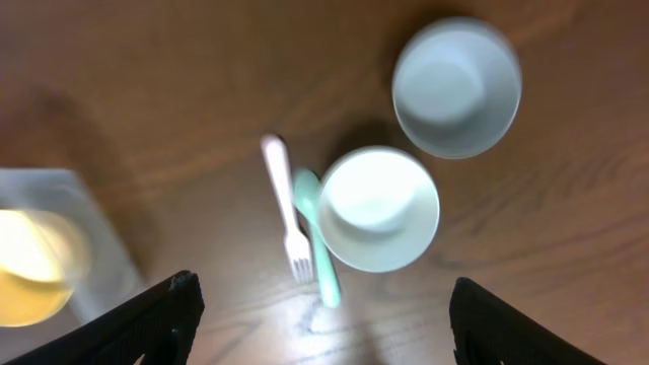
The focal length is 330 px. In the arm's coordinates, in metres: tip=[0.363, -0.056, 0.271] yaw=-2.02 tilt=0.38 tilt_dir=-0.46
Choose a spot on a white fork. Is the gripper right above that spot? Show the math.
White fork: at (274, 147)
Spot straight below the gripper: (321, 202)
Offset right in the picture ≈ -0.051 m
Offset up in the picture ≈ 0.058 m
Picture right, in the arm's axes = (cos(yaw), sin(yaw)) = (cos(-2.02), sin(-2.02)) = (-0.434, -0.901)
Picture up, in the arm's axes = (-sin(yaw), cos(yaw)) = (0.901, -0.434)
Move = offset right × picture right + offset up × picture up = -0.051 × (-0.434, -0.901) + 0.058 × (0.901, -0.434) = (0.074, 0.021) m
Goal = tip + move = (0.363, -0.056) + (0.074, 0.021) = (0.437, -0.035) m
Distance to move = √(0.074² + 0.021²) = 0.077 m
Lined up (within 0.02 m)? 0.077 ≥ 0.02, so no
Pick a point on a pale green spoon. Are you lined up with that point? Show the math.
Pale green spoon: at (305, 180)
Spot straight below the gripper: (321, 202)
Offset right in the picture ≈ -0.018 m
Offset up in the picture ≈ 0.023 m
Picture right, in the arm's axes = (cos(yaw), sin(yaw)) = (cos(-2.02), sin(-2.02)) = (-0.434, -0.901)
Picture up, in the arm's axes = (-sin(yaw), cos(yaw)) = (0.901, -0.434)
Move = offset right × picture right + offset up × picture up = -0.018 × (-0.434, -0.901) + 0.023 × (0.901, -0.434) = (0.029, 0.006) m
Goal = tip + move = (0.363, -0.056) + (0.029, 0.006) = (0.392, -0.050) m
Distance to move = √(0.029² + 0.006²) = 0.030 m
Lined up (within 0.02 m)? 0.030 ≥ 0.02, so no
